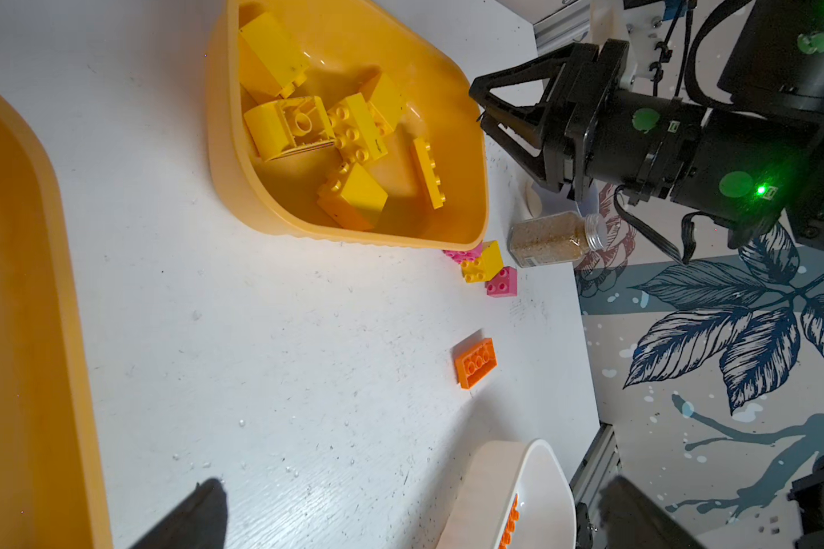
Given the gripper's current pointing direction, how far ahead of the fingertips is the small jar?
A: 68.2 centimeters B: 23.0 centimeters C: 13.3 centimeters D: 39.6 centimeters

D: 39.6 centimeters

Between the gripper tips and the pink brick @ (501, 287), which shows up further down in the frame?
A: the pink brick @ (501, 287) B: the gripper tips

B: the gripper tips

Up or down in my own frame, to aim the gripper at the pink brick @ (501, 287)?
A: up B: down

B: down

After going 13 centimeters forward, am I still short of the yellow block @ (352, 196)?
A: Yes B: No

A: Yes

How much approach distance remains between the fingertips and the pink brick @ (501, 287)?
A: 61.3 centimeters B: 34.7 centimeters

B: 34.7 centimeters

